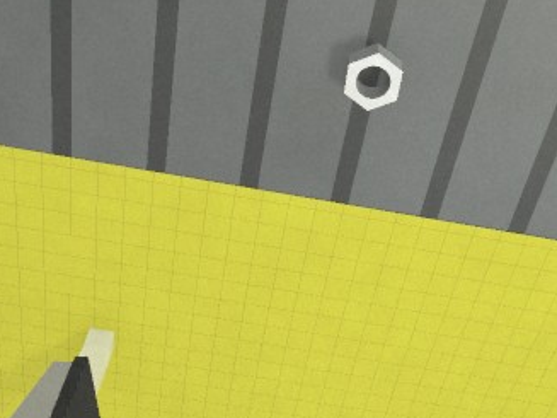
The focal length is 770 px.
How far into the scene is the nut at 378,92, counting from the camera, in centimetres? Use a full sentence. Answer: Relative to the camera, the nut at 378,92 sits at a depth of 28.0 centimetres.
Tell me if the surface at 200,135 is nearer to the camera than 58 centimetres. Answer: Yep.
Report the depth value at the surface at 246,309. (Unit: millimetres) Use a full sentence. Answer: The estimated depth of the surface at 246,309 from the camera is 1473 millimetres.
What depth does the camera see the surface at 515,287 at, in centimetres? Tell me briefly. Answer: The depth of the surface at 515,287 is 139.9 centimetres.
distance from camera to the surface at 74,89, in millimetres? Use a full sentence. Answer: In camera coordinates, the surface at 74,89 has a depth of 296 millimetres.
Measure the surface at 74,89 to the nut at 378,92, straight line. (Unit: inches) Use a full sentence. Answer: The segment joining the surface at 74,89 and the nut at 378,92 has a length of 4.5 inches.
